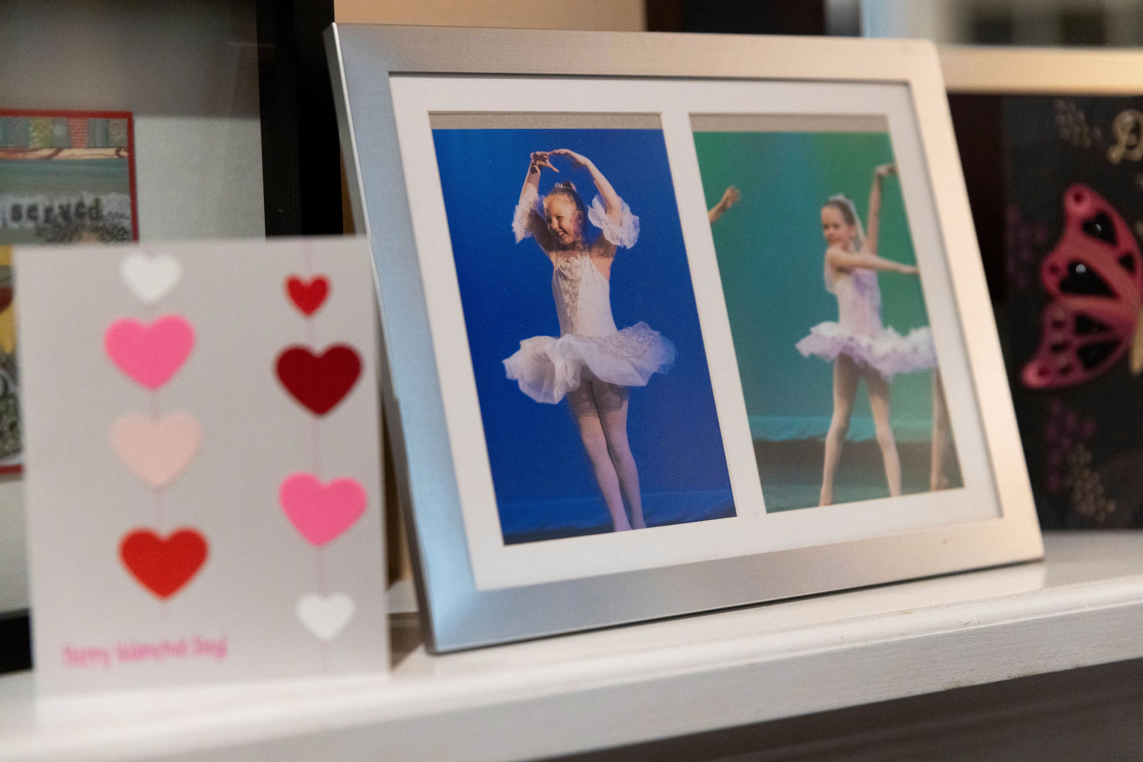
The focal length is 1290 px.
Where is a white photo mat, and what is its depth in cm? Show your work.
Pixel: (710, 313)
Endpoints: (390, 80), (993, 519)
Size in the image = √((993 - 390)² + (519 - 80)²) = 746 px
Real size ≈ 30.1 cm
Depth = focal length × real size / size in the image = 1290 × 30.1 / 746 = 52.0 cm
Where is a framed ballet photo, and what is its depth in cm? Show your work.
Pixel: (676, 322)
Endpoints: (344, 145), (1035, 522)
Size in the image = √((1035 - 344)² + (522 - 145)²) = 787 px
Real size ≈ 31.7 cm
Depth = focal length × real size / size in the image = 1290 × 31.7 / 787 = 52.0 cm
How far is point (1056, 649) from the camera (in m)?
0.492
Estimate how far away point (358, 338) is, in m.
0.418
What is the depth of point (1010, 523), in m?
0.550
